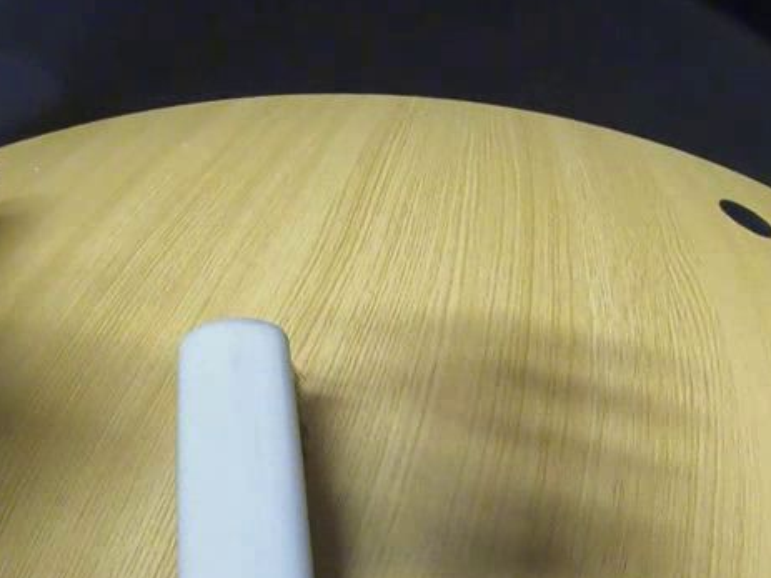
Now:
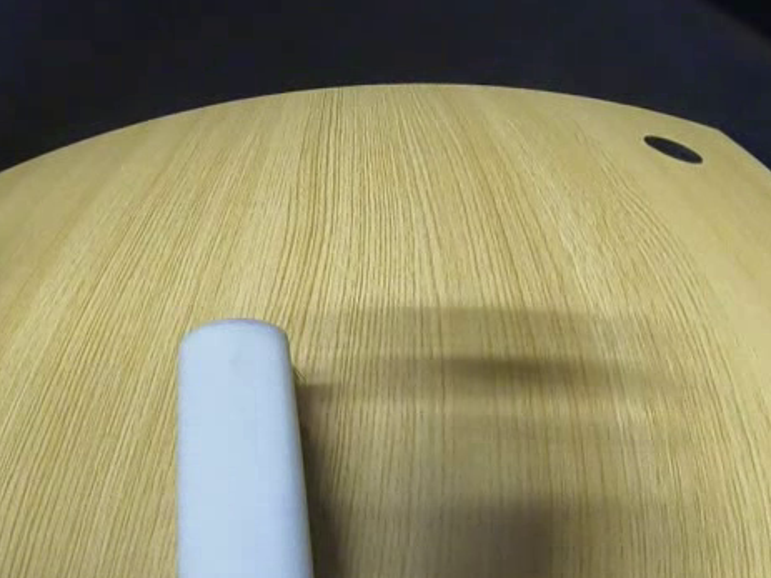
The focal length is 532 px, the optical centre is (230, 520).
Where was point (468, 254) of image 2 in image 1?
[490, 292]
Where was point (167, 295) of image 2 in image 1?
[193, 284]
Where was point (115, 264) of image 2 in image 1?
[153, 243]
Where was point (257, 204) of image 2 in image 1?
[301, 206]
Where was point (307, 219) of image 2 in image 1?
[344, 230]
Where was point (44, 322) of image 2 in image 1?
[74, 289]
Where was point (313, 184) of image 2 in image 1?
[361, 195]
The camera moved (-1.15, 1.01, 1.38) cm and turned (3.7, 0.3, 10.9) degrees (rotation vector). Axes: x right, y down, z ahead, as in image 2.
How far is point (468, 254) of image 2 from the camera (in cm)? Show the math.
Same point in image 1: (490, 292)
Lens distortion: too large to triangulate
Depth by eye ≈ 17.5 cm
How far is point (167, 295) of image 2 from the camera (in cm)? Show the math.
Same point in image 1: (193, 284)
Lens distortion: too large to triangulate
Depth by eye ≈ 21.9 cm
